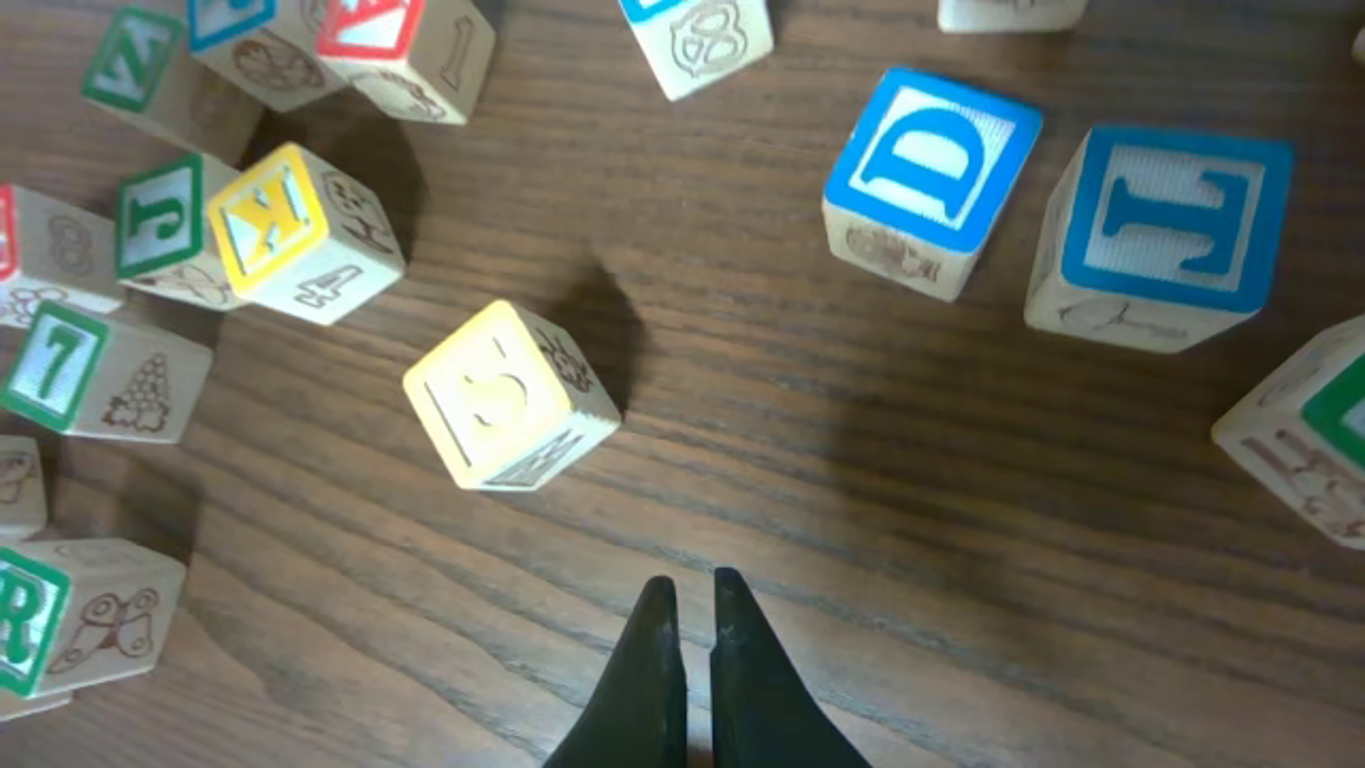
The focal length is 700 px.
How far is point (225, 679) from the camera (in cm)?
18.5
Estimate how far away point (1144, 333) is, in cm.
12.9
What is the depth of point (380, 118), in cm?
20.4
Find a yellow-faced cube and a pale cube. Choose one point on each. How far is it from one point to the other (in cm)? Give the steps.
Yellow-faced cube: at (508, 397), depth ≈ 14.3 cm
Pale cube: at (941, 141), depth ≈ 12.7 cm
Difference in the image plane ≈ 9.6 cm
Depth difference = 14.3 - 12.7 = 1.6 cm
Distance = √(difference in the image plane² + depth difference²) = √(9.6² + 1.6²) = 9.7 cm
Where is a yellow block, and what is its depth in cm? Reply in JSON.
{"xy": [267, 216], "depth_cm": 16.9}
